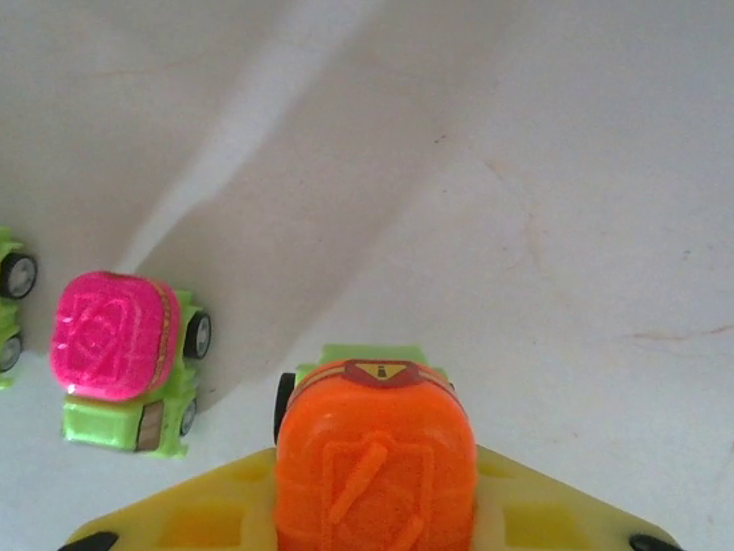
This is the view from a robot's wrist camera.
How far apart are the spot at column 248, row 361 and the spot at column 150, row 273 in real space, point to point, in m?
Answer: Close to 0.038 metres.
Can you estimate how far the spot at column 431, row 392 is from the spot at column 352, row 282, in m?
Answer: Close to 0.082 metres.
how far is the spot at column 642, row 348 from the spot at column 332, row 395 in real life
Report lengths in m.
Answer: Close to 0.116 metres.
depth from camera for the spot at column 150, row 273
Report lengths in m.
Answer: It's 0.149 metres away.
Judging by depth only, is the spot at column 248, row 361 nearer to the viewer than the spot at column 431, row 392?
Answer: no
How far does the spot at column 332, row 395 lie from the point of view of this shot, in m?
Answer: Looks like 0.067 metres.
